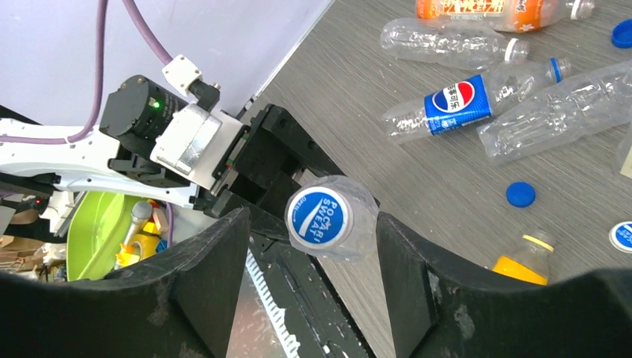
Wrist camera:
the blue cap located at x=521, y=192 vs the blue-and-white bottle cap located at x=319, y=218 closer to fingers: the blue-and-white bottle cap
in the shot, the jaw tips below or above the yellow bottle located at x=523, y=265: above
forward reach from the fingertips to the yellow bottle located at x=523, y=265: 2.5 in
